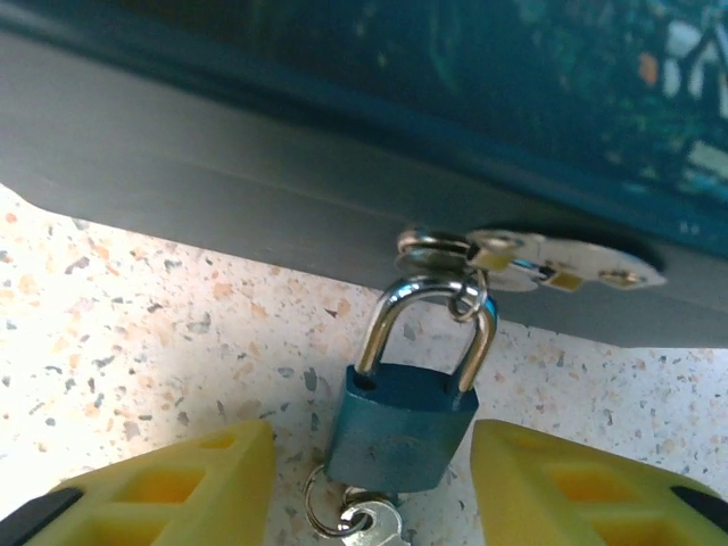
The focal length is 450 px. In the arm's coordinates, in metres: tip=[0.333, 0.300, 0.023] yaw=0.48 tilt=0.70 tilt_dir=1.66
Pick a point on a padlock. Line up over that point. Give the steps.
Padlock: pixel (405, 415)
Going straight down, the gripper lands at: (372, 442)
Offset right in the image ~ 0.001 m
Offset up in the image ~ 0.007 m
Image right, in the arm's axes = (cos(yaw), sin(yaw)) = (cos(0.48), sin(0.48)) = (0.887, 0.462)
Image up, in the arm's axes = (-sin(yaw), cos(yaw)) = (-0.462, 0.887)
Move = offset right * image right + offset up * image up = 0.001 * (0.887, 0.462) + 0.007 * (-0.462, 0.887) = (-0.002, 0.007) m
New position = tip + move = (0.333, 0.300) + (-0.002, 0.007) = (0.331, 0.307) m
Length of the move = sqrt((-0.002)**2 + 0.007**2) = 0.007 m
Lined up before moving (within 0.02 m)? 0.007 < 0.02, so yes
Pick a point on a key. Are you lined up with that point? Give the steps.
Key: pixel (385, 529)
Going straight down, the gripper lands at: (372, 442)
Offset right in the image ~ 0.006 m
Offset up in the image ~ -0.021 m
Image right, in the arm's axes = (cos(yaw), sin(yaw)) = (cos(0.48), sin(0.48)) = (0.887, 0.462)
Image up, in the arm's axes = (-sin(yaw), cos(yaw)) = (-0.462, 0.887)
Move = offset right * image right + offset up * image up = 0.006 * (0.887, 0.462) + (-0.021) * (-0.462, 0.887) = (0.015, -0.016) m
New position = tip + move = (0.333, 0.300) + (0.015, -0.016) = (0.348, 0.284) m
Length of the move = sqrt(0.015**2 + (-0.016)**2) = 0.022 m
Lined up (within 0.02 m)? 0.022 >= 0.02, so no
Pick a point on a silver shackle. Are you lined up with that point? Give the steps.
Silver shackle: pixel (444, 283)
Going straight down, the gripper lands at: (372, 442)
Offset right in the image ~ 0.001 m
Offset up in the image ~ 0.029 m
Image right, in the arm's axes = (cos(yaw), sin(yaw)) = (cos(0.48), sin(0.48)) = (0.887, 0.462)
Image up, in the arm's axes = (-sin(yaw), cos(yaw)) = (-0.462, 0.887)
Move = offset right * image right + offset up * image up = 0.001 * (0.887, 0.462) + 0.029 * (-0.462, 0.887) = (-0.013, 0.026) m
New position = tip + move = (0.333, 0.300) + (-0.013, 0.026) = (0.320, 0.326) m
Length of the move = sqrt((-0.013)**2 + 0.026**2) = 0.029 m
Lined up (within 0.02 m)? 0.029 >= 0.02, so no
